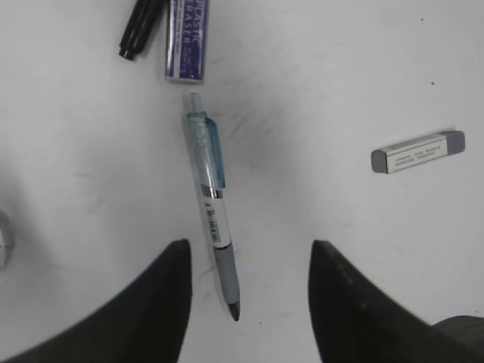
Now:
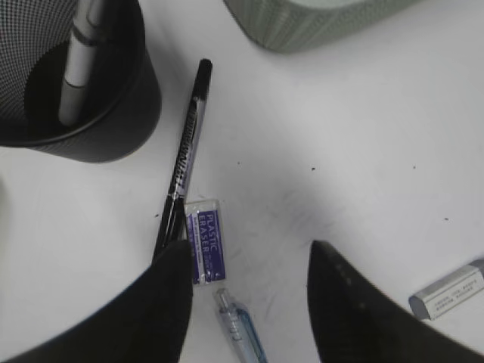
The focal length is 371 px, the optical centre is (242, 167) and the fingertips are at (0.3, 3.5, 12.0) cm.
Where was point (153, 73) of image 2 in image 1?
out of view
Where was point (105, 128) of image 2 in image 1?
out of view
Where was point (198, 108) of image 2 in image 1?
out of view
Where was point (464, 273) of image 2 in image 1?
[431, 138]
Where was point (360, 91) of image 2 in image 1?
out of view
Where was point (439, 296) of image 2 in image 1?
[401, 153]
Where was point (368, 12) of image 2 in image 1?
out of view
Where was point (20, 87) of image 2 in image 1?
out of view
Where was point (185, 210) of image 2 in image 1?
out of view
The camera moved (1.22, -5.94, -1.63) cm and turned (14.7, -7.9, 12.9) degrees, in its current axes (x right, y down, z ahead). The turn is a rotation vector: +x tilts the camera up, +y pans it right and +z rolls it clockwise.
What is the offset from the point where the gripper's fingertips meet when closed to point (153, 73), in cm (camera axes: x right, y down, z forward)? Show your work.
In image 1: out of view, so can't triangulate
Depth ≈ 19.9 cm
Right of the camera = (x − centre x) × depth / focal length = (153 − 242) × 19.9 / 371 = -4.8 cm
Down from the camera = (y − centre y) × depth / focal length = (73 − 167) × 19.9 / 371 = -5.0 cm
Offset = (right, down, depth) − fingertips = (-4.8, -5.0, 19.9) − (0.3, 3.5, 12.0) = (-5.1, -8.5, 7.9) cm
Between the fingers? no
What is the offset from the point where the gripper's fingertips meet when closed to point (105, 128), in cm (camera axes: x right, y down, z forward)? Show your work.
In image 1: out of view, so can't triangulate
Depth ≈ 15.1 cm
Right of the camera = (x − centre x) × depth / focal length = (105 − 242) × 15.1 / 371 = -5.6 cm
Down from the camera = (y − centre y) × depth / focal length = (128 − 167) × 15.1 / 371 = -1.6 cm
Offset = (right, down, depth) − fingertips = (-5.6, -1.6, 15.1) − (0.3, 3.5, 12.0) = (-5.9, -5.1, 3.1) cm
Between the fingers? no
